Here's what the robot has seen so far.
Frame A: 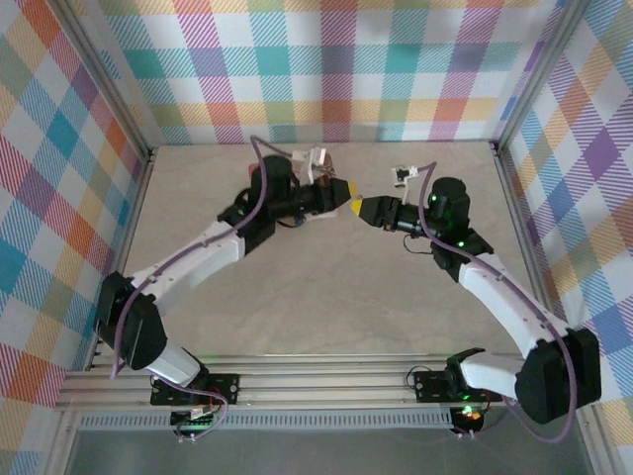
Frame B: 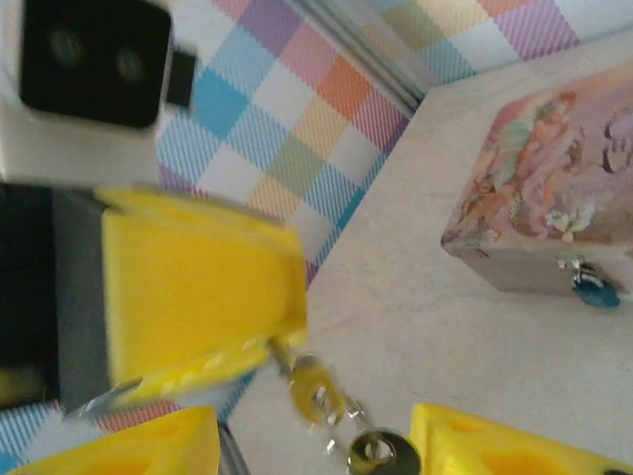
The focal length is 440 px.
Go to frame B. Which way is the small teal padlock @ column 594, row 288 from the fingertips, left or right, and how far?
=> Right: 21.4 centimetres.
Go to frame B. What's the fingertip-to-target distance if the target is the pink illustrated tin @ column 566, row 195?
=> 32.3 centimetres.
